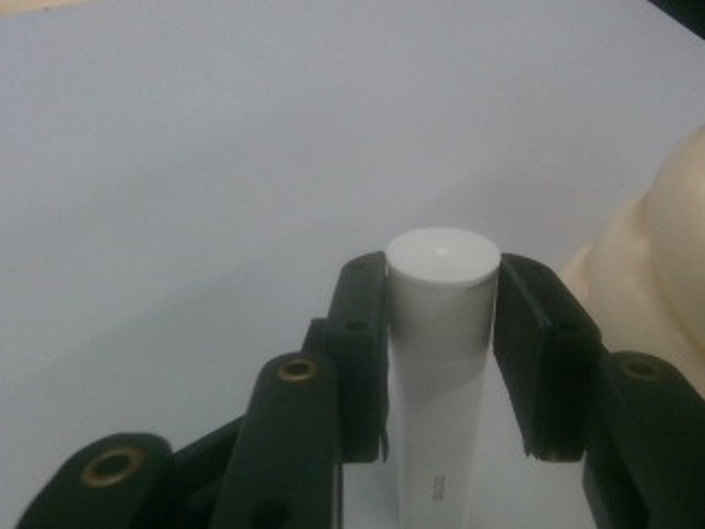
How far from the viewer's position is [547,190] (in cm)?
23.5

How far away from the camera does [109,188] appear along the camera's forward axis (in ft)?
0.64

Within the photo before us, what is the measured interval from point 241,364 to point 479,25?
267 millimetres

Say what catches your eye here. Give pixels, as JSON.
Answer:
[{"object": "white tube", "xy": [437, 364]}]

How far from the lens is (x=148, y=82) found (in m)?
0.23

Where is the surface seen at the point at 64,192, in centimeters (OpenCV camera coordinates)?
(-10.8, -2.7, 19.0)

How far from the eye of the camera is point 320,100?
24.2 centimetres

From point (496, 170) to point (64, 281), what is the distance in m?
0.19

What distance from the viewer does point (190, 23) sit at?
257 millimetres

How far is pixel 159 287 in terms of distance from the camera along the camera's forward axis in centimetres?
17.5

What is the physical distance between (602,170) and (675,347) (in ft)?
0.53

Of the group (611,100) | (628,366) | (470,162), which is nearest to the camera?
(628,366)

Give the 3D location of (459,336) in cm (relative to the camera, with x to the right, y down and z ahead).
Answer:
(2.2, 1.4, 9.5)

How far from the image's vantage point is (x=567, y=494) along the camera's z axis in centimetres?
15.7

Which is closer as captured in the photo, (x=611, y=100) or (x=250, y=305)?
(x=250, y=305)

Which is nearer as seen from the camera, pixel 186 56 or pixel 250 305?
pixel 250 305

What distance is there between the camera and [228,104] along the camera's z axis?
0.23 m

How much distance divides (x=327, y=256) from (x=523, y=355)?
0.12 meters
